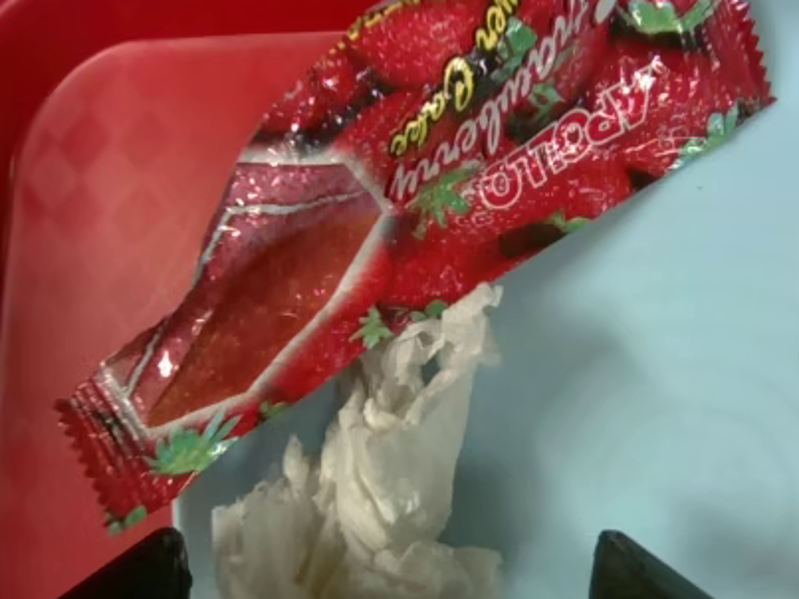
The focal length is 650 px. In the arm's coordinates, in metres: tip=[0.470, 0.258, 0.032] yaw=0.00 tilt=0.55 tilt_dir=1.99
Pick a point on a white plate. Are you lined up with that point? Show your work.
White plate: pixel (754, 399)
Where the gripper would land: (400, 546)
Offset right in the picture ≈ 0.058 m
Offset up in the picture ≈ 0.024 m
Picture right, in the arm's axes = (cos(yaw), sin(yaw)) = (cos(0.00), sin(0.00)) = (1.000, 0.000)
Picture up, in the arm's axes = (-sin(yaw), cos(yaw)) = (0.000, 1.000)
Move = offset right × picture right + offset up × picture up = 0.058 × (1.000, 0.000) + 0.024 × (0.000, 1.000) = (0.058, 0.024) m
Goal = tip + move = (0.470, 0.258) + (0.058, 0.024) = (0.528, 0.282) m
Distance to move = √(0.058² + 0.024²) = 0.063 m
Lined up (within 0.02 m)? 0.063 ≥ 0.02, so no
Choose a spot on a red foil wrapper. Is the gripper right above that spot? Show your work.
Red foil wrapper: pixel (524, 90)
Where the gripper would land: (400, 546)
Offset right in the picture ≈ 0.020 m
Offset up in the picture ≈ 0.073 m
Picture right, in the arm's axes = (cos(yaw), sin(yaw)) = (cos(0.00), sin(0.00)) = (1.000, 0.000)
Picture up, in the arm's axes = (-sin(yaw), cos(yaw)) = (0.000, 1.000)
Move = offset right × picture right + offset up × picture up = 0.020 × (1.000, 0.000) + 0.073 × (0.000, 1.000) = (0.020, 0.073) m
Goal = tip + move = (0.470, 0.258) + (0.020, 0.073) = (0.490, 0.331) m
Distance to move = √(0.020² + 0.073²) = 0.076 m
Lined up (within 0.02 m)? 0.076 ≥ 0.02, so no
